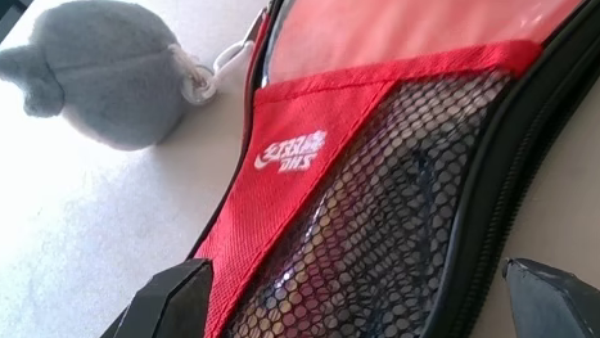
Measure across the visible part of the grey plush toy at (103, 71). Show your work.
True size ≈ 7.9 cm
Endpoints: (57, 115), (161, 18)
Size in the image = sqrt((161 - 57)^2 + (115 - 18)^2) = 142 px
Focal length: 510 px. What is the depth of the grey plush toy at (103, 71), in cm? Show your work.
Distance from the camera = focal length * true size / size in the image = 510 * 7.9 / 142 = 28.4 cm
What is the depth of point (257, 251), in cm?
19.6
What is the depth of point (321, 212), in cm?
18.5
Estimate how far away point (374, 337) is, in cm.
15.5
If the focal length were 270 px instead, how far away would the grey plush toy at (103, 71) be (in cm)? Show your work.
Distance from the camera = focal length * true size / size in the image = 270 * 7.9 / 142 = 15.0 cm
